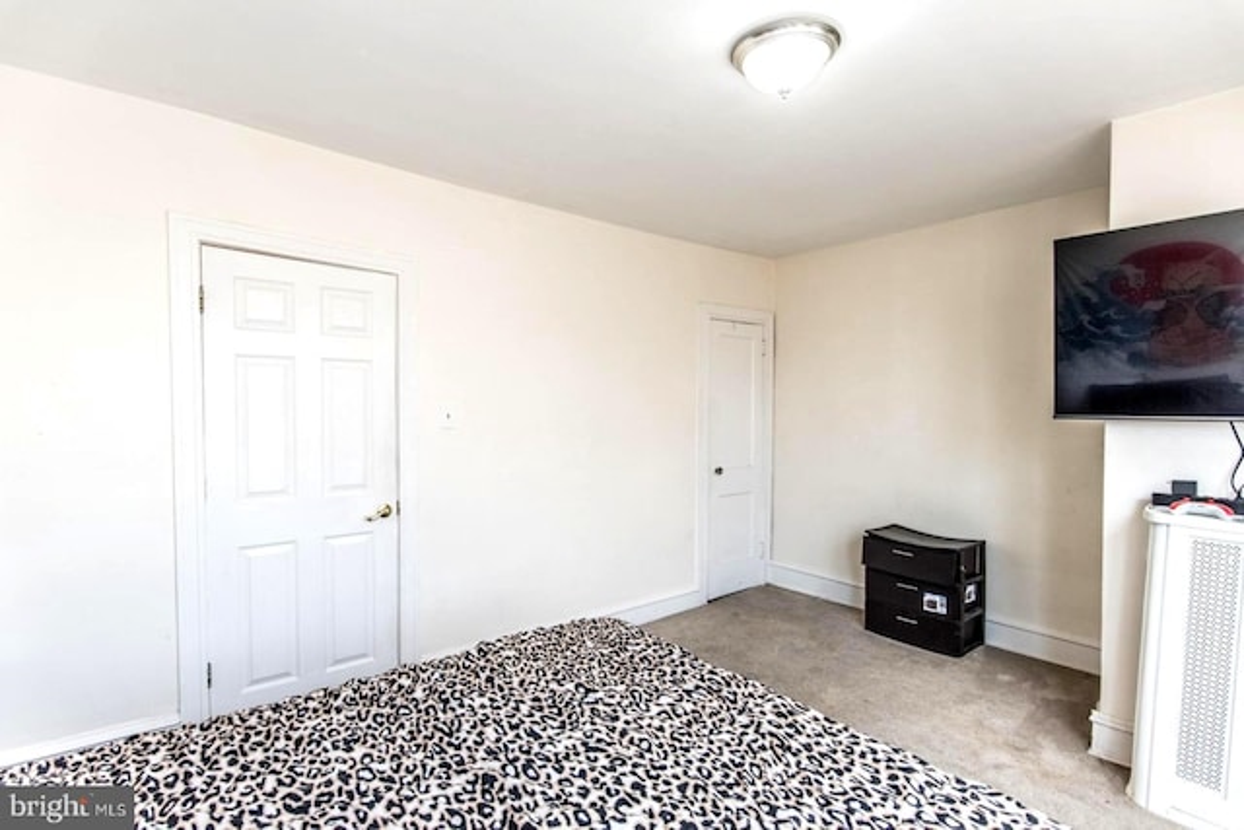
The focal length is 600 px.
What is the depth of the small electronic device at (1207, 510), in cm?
205.9
